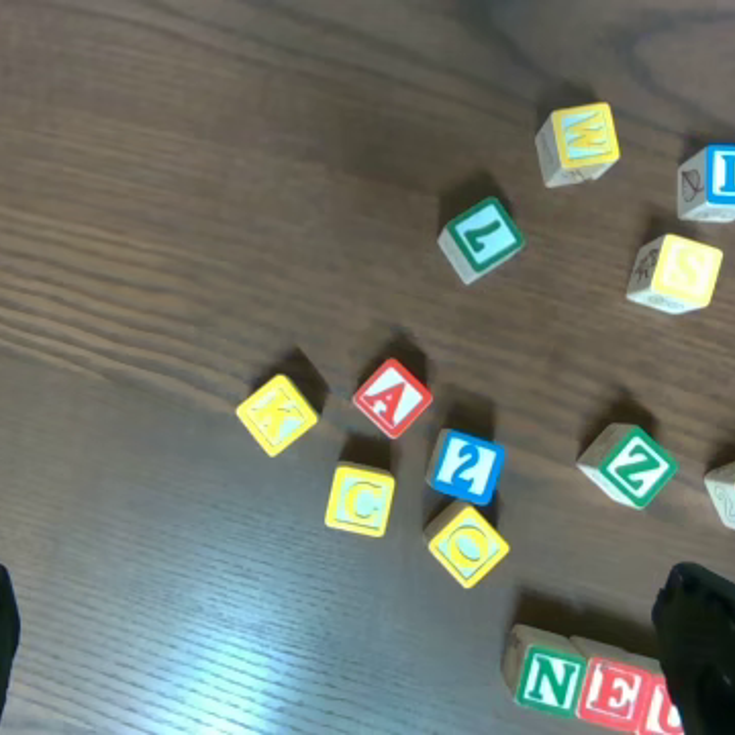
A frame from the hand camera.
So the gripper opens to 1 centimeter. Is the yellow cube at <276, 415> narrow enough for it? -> no
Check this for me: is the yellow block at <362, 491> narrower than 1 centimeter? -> no
